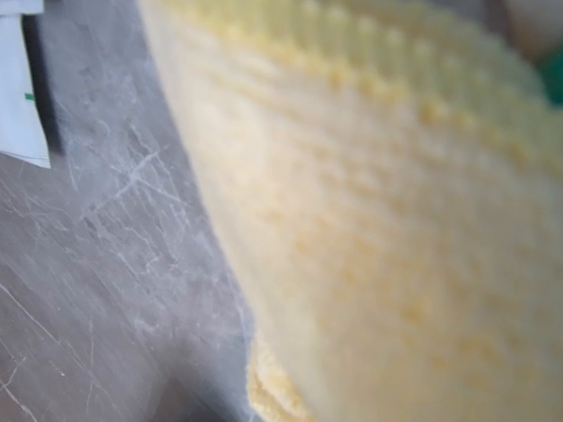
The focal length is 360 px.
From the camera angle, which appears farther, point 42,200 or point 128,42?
point 42,200

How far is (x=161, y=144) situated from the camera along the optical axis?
12.6 cm

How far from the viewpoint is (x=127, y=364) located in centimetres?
17.9

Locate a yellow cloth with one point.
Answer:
(457, 254)

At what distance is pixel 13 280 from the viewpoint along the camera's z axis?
233 millimetres

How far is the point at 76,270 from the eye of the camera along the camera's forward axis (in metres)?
0.184

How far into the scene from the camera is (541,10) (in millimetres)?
56

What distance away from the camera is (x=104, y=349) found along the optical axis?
0.189 m

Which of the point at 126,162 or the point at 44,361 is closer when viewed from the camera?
the point at 126,162

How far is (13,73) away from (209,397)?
0.135m

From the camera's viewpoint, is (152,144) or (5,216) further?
(5,216)

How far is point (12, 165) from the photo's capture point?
0.638 feet

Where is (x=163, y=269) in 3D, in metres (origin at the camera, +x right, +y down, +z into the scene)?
(-0.042, 0.021, 0.143)

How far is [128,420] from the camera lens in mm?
195

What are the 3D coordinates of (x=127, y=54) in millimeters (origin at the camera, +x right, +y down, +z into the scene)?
(-45, -44, 125)

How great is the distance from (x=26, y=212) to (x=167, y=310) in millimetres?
98

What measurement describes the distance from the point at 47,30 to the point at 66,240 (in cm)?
8.0

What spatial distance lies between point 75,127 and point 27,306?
0.427 feet
